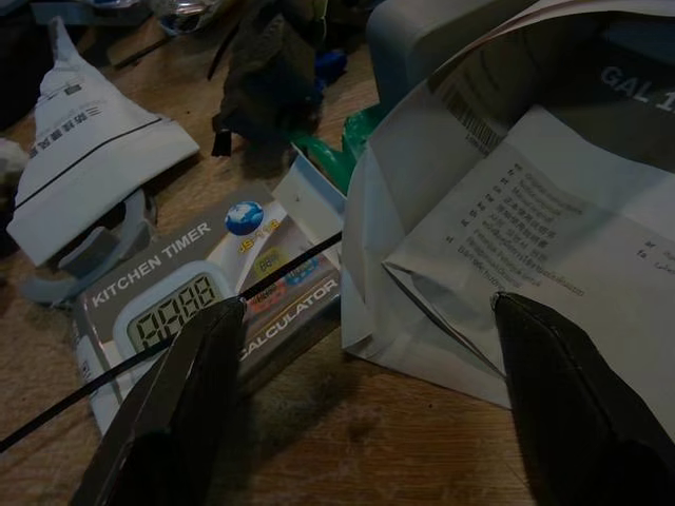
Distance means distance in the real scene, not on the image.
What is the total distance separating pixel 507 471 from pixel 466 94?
9.6cm

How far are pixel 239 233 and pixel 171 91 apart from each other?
0.159 meters

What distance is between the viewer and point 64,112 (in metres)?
0.204

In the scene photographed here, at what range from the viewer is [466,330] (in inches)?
4.31

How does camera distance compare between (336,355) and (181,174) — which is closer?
(336,355)

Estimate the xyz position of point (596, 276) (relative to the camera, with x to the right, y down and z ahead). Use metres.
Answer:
(0.067, 0.008, 0.111)

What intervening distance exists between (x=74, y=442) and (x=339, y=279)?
0.089 m

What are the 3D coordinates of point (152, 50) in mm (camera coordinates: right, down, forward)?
(-127, -133, 290)

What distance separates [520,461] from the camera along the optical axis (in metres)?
0.093

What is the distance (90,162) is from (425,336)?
159mm

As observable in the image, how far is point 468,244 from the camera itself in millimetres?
122

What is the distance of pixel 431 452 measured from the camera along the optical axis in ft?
0.323

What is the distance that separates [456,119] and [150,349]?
106mm

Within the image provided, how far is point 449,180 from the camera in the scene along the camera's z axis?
0.131 m

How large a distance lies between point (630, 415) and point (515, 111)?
3.83 inches

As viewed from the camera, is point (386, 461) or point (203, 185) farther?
point (203, 185)

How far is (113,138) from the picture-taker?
187mm

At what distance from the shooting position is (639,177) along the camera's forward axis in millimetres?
120

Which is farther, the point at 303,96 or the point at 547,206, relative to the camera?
the point at 303,96

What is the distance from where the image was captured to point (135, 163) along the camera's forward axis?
0.178m

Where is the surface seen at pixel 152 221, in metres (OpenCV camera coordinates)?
(-0.072, -0.009, 0.164)
